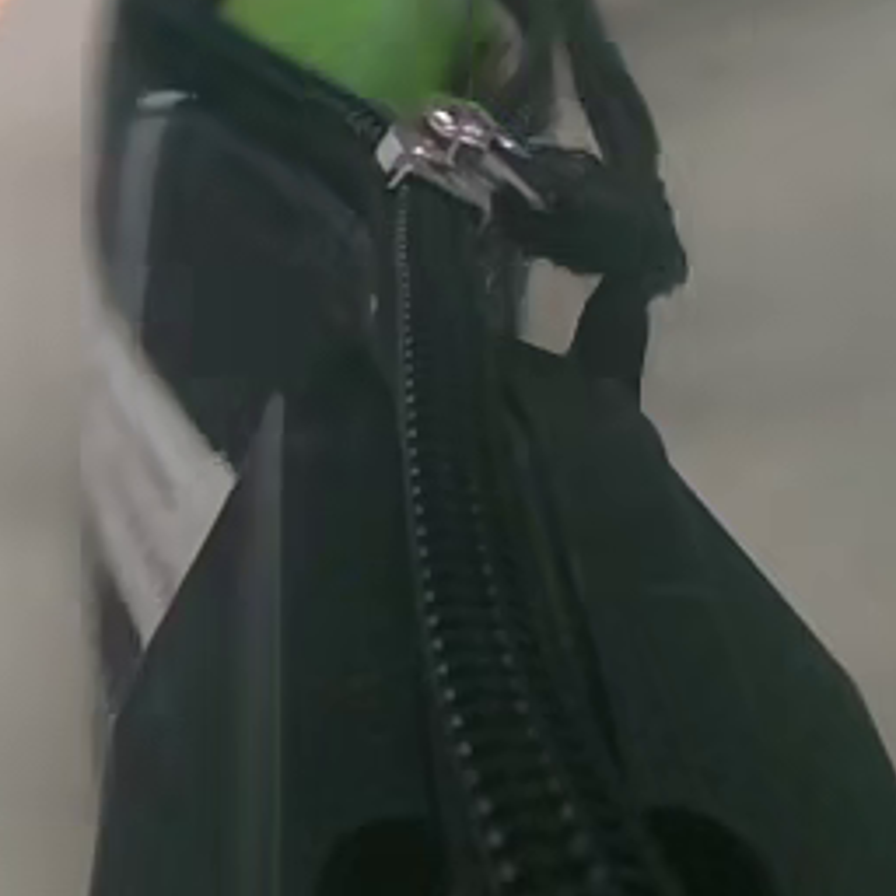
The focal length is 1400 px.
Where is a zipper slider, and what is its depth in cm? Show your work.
Position in the image: (456, 148)
Edge pixels: (391, 132), (524, 175)
Apparent span = √((524 - 391)² + (175 - 132)²) = 140 px
True span ≈ 1.1 cm
Distance from the camera = focal length · true span / apparent span = 1400 · 1.1 / 140 = 11.0 cm
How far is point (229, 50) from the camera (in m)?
0.123
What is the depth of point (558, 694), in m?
0.061
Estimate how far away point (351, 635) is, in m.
0.066
